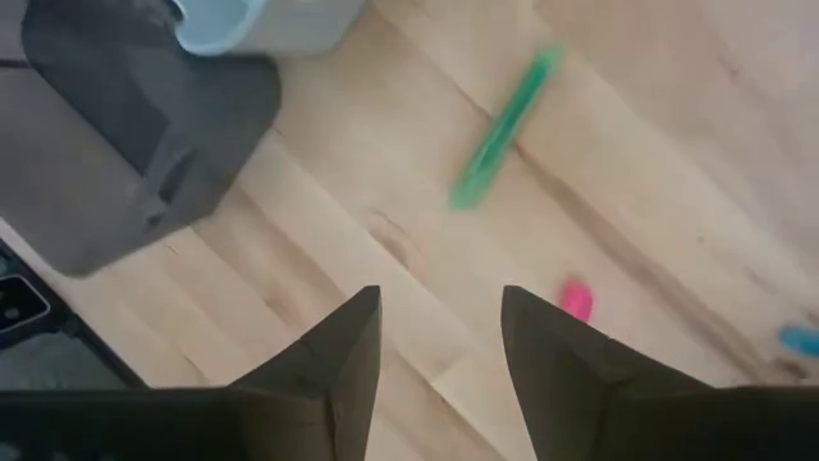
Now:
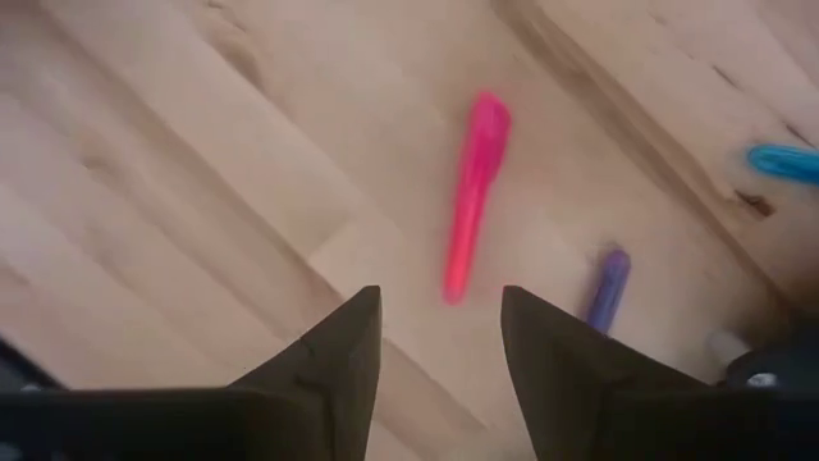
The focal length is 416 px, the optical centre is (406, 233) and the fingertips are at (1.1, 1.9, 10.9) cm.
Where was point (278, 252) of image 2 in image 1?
[410, 378]
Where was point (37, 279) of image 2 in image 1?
[213, 378]
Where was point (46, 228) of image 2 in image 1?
[228, 344]
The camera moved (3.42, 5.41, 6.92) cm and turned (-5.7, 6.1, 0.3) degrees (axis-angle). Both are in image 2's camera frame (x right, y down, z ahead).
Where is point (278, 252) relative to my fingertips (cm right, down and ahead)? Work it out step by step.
Same point in image 1: (410, 378)
Lens distortion: small
With the camera's turn undone = (410, 378) rotated by (5.7, -6.1, -0.3) degrees = (367, 334)
Shift in x = 367 - 278 = 89 px
Pixels from centre = 367 - 406 = -39 px
Depth = (focal length * move right - pixels from centre * move ahead) / shift = (416 * 3.42 - (-39) * 6.92) / 89 = (1422.72 - (-269.88)) / 89 = 1692.6 / 89 = 19.0 cm
Right of the camera = (x - centre x) * depth / focal length = (278 - 406) * 19.0 / 416 = -5.8 cm
Down from the camera = (y - centre y) * depth / focal length = (252 - 233) * 19.0 / 416 = 0.9 cm
Offset = (right, down, depth) - fingertips = (-5.8, 0.9, 19.0) - (1.1, 1.9, 10.9) = (-6.9, -1.0, 8.1) cm
Would closing now pinch that exact spot? no
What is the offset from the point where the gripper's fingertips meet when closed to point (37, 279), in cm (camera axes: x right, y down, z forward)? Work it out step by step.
Same point in image 1: (213, 378)
Lens distortion: small
With the camera's turn undone = (213, 378) rotated by (5.7, -6.1, -0.3) degrees = (164, 341)
Shift in x = 164 - 37 = 127 px
Pixels from centre = 164 - 406 = -242 px
Depth = (focal length * move right - pixels from centre * move ahead) / shift = (416 * 3.42 - (-242) * 6.92) / 127 = (1422.72 - (-1674.64)) / 127 = 3097.36 / 127 = 24.4 cm
Right of the camera ≈ -22.0 cm
Down from the camera ≈ 2.8 cm
Offset = (right, down, depth) - fingertips = (-22.0, 2.8, 24.4) - (1.1, 1.9, 10.9) = (-23.1, 0.9, 13.5) cm
Would closing now pinch that exact spot? no
